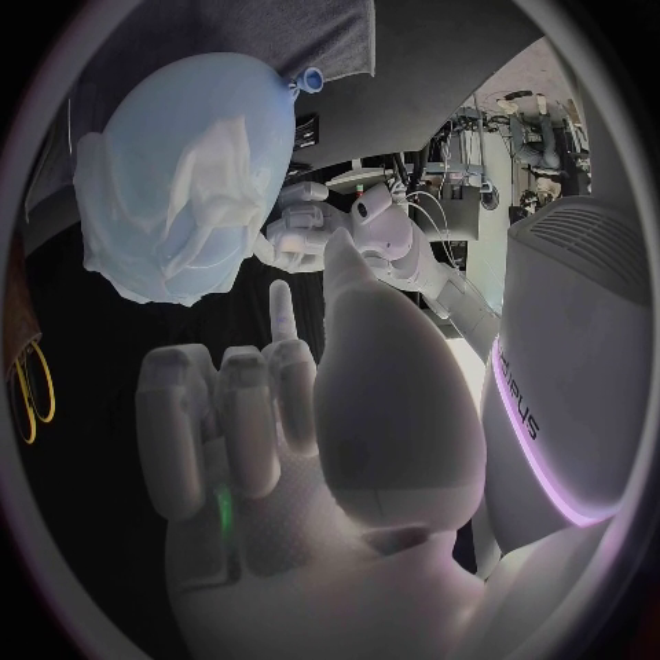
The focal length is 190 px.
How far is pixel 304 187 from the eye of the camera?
8.14 inches

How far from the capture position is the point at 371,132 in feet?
1.059

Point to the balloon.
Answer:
(193,117)

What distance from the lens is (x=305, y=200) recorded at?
21.6 centimetres

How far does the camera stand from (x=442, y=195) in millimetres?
925

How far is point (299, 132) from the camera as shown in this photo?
27.5 cm

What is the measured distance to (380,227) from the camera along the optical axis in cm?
25.9

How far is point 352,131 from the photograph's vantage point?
1.018 ft

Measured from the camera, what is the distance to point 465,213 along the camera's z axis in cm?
88.0

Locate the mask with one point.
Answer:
(175, 227)
